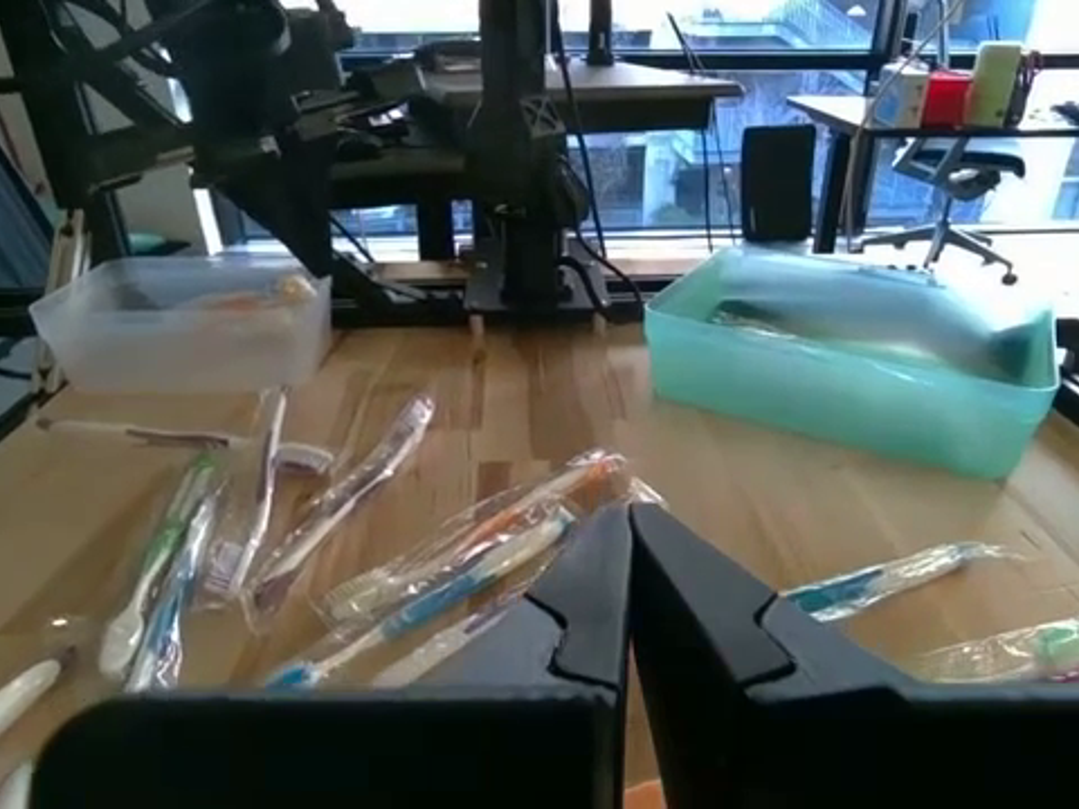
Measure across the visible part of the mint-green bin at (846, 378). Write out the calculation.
Actual size: about 25.4 cm
Edge pixels: (653, 301), (1051, 397)
Size in pixels = sqrt((1051 - 653)^2 + (397 - 301)^2) = 409 px
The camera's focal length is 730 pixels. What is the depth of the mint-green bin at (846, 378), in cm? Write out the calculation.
Depth = focal length * actual size / size in pixels = 730 * 25.4 / 409 = 45.3 cm
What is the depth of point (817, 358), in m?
0.455
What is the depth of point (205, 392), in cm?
52.8
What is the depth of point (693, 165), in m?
3.466
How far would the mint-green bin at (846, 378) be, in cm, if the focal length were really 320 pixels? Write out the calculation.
Depth = focal length * actual size / size in pixels = 320 * 25.4 / 409 = 19.9 cm
